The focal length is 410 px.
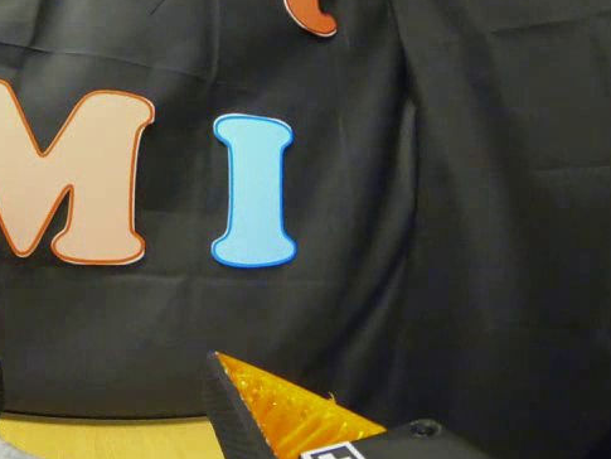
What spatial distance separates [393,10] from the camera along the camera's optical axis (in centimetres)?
114.0

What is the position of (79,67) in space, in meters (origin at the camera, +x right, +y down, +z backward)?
(-0.363, -0.319, -0.557)

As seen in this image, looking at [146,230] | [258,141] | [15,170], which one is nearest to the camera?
[15,170]

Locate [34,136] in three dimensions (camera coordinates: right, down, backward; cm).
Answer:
(-41.6, -16.7, -51.1)

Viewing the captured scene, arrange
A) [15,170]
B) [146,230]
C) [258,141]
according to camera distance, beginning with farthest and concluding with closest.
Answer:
[258,141] > [146,230] > [15,170]

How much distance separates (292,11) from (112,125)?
0.589 meters

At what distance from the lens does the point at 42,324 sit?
0.544 metres

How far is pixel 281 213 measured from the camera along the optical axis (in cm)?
81.2

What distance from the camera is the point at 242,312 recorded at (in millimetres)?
756

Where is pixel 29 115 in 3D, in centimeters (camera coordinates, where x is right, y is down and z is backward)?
(-42.5, -20.9, -50.5)

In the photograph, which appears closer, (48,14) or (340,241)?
(48,14)

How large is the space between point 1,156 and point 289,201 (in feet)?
1.808

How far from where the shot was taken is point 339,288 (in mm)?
891

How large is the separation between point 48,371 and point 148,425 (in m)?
0.222

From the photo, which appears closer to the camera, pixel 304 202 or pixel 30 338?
pixel 30 338

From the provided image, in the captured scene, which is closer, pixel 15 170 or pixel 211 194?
pixel 15 170

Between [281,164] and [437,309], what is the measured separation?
21.59 inches

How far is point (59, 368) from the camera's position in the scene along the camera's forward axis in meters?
0.561

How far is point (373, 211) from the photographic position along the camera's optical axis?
96.1 centimetres

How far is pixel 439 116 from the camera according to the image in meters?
1.020

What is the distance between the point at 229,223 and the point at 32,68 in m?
0.479

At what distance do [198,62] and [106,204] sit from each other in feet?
1.206

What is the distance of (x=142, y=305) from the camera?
2.117 feet
